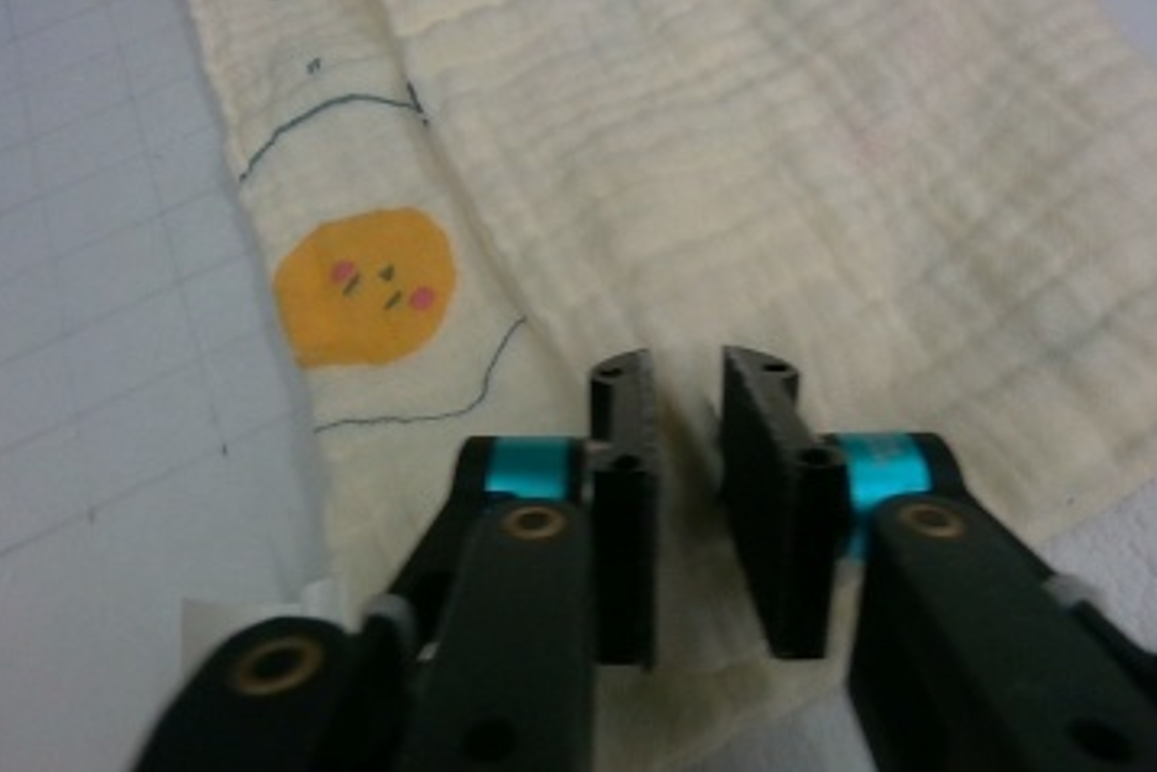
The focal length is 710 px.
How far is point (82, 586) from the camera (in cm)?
11.3
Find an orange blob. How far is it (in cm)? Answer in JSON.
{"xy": [363, 282], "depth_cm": 13.4}
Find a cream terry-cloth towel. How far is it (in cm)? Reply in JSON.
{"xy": [896, 188], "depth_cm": 13.2}
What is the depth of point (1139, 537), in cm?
10.2
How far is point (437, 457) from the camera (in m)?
0.118
